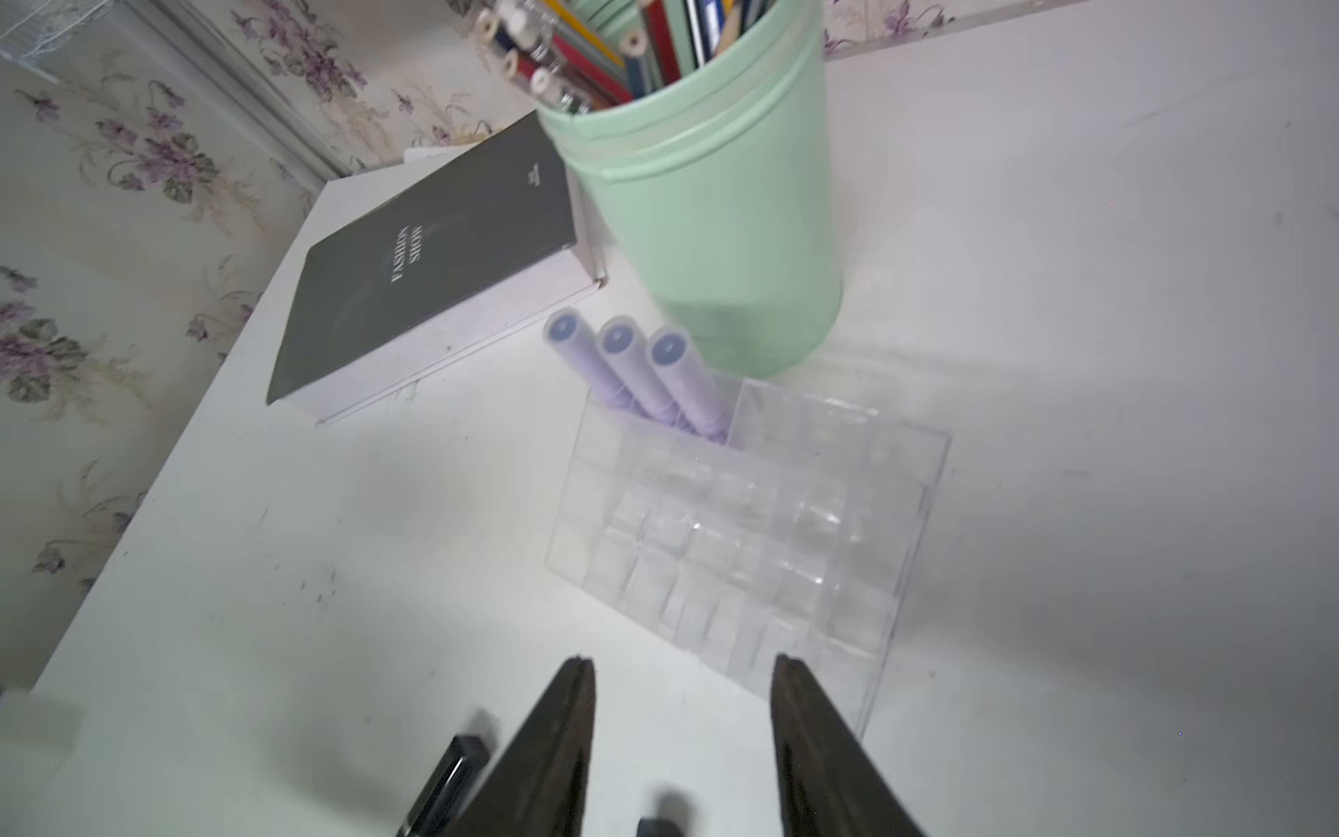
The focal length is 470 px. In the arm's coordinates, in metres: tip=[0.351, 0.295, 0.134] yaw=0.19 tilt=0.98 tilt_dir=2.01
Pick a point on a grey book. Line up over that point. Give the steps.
Grey book: at (436, 269)
Going straight down, the gripper lands at: (779, 677)
Gap right in the image: about -0.218 m
Gap up in the image: about 0.244 m
Image right, in the arm's axes = (cos(yaw), sin(yaw)) = (cos(0.19), sin(0.19)) = (0.982, 0.189)
Image up, in the arm's axes = (-sin(yaw), cos(yaw)) = (-0.189, 0.982)
Move = gap right * image right + gap up * image up = -0.218 * (0.982, 0.189) + 0.244 * (-0.189, 0.982) = (-0.260, 0.198) m
Goal = tip + move = (0.351, 0.295) + (-0.260, 0.198) = (0.091, 0.493) m
Length of the move = sqrt((-0.260)^2 + 0.198^2) = 0.327 m
Lined up to begin with (within 0.02 m)? 0.327 >= 0.02, so no
